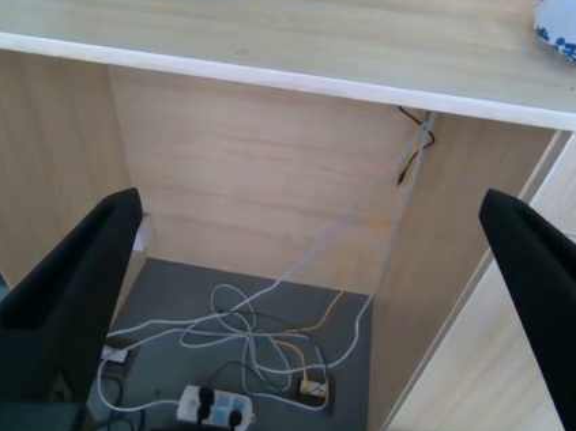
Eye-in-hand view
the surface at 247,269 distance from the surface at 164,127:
51.4 cm
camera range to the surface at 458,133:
75.7 cm
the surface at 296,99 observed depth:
94.1 cm
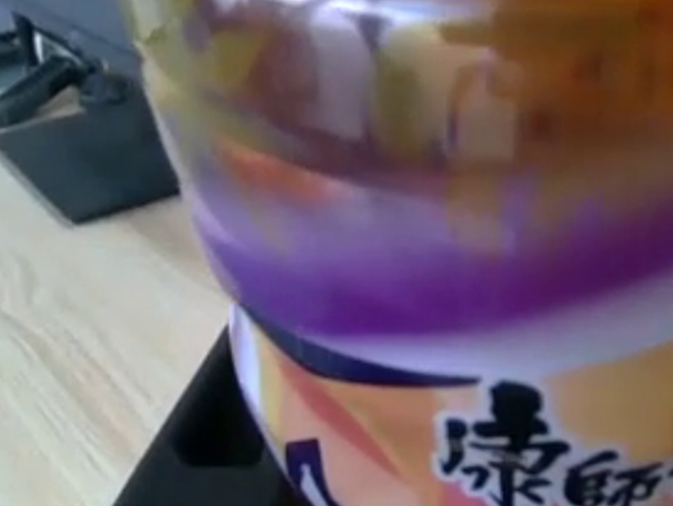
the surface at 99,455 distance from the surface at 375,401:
40.1 cm
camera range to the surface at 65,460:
43.5 cm
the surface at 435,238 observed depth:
5.6 cm
